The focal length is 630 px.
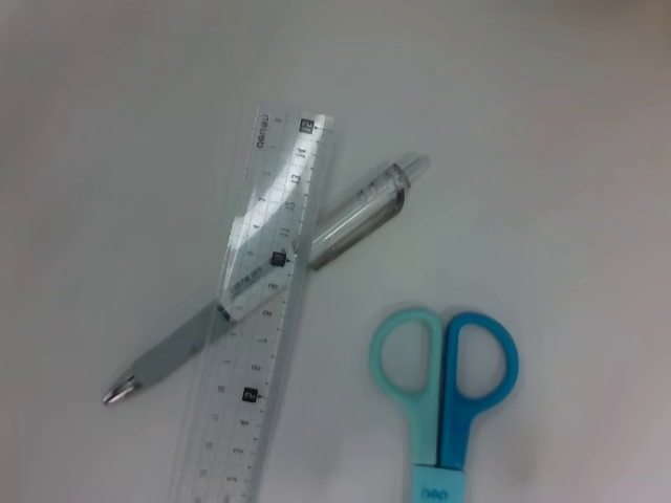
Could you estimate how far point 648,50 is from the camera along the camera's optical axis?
0.251 meters

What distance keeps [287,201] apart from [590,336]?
0.122 m

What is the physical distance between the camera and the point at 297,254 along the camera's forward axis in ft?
0.771

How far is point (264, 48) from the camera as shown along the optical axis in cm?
26.2

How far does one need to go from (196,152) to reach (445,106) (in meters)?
0.101

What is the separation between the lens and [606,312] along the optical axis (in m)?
0.233

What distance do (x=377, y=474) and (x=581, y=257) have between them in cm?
10.9

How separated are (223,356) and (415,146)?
0.358 feet

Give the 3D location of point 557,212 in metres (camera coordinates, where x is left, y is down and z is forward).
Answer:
(-0.081, -0.015, 0.241)

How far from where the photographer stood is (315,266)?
0.238 m

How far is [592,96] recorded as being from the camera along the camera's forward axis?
24.9 centimetres

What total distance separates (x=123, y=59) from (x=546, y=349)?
0.204 meters

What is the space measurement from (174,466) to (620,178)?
7.75 inches

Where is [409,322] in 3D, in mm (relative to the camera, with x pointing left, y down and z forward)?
(-25, 26, 237)

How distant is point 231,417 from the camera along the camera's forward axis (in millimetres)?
231

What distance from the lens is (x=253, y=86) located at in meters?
0.259

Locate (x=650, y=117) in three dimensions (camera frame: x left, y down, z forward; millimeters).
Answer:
(-118, -52, 245)

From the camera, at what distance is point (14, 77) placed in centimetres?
26.8
